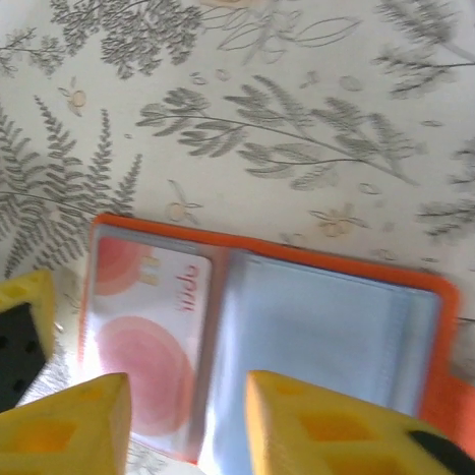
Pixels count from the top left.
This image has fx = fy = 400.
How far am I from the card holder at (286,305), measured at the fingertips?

Approximately 6.3 centimetres

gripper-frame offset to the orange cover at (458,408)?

Right: 9.0 centimetres, then down: 3.4 centimetres, then forward: 2.4 centimetres

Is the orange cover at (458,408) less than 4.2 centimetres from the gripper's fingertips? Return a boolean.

False

